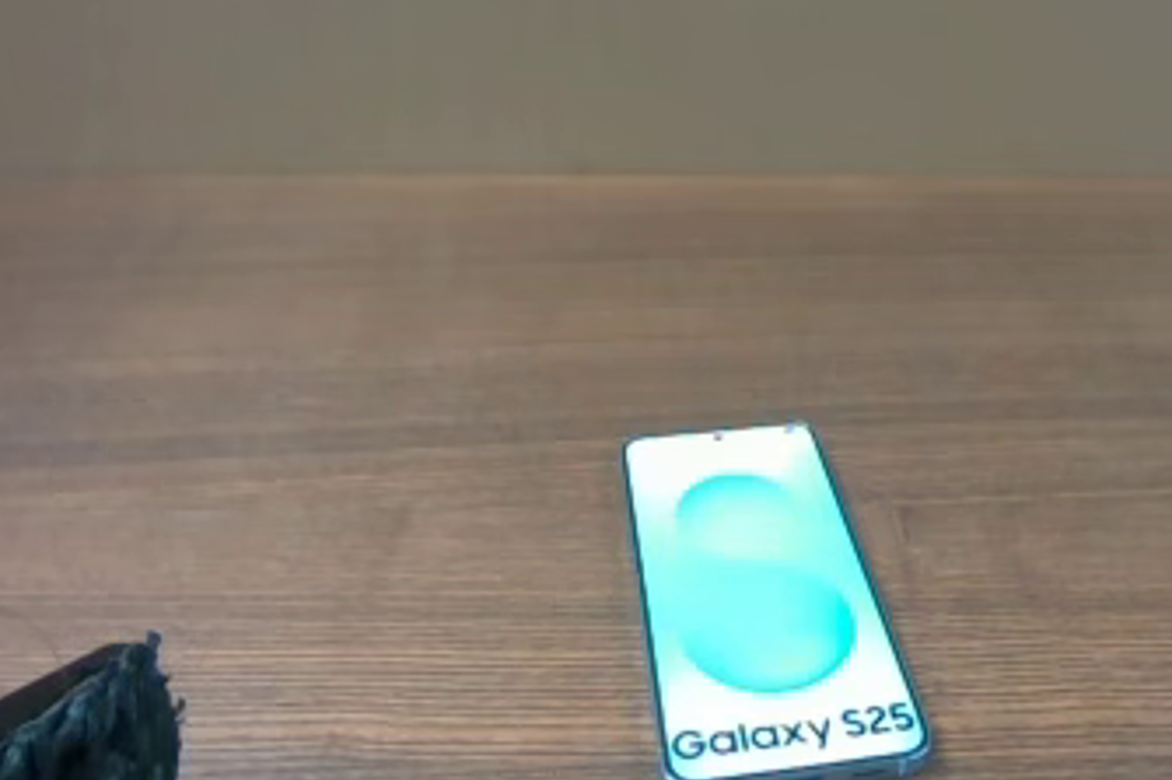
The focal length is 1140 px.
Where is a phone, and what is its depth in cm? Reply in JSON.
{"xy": [788, 711], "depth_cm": 29.9}
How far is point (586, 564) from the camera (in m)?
0.355
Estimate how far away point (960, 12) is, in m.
0.568
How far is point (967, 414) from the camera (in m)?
0.429
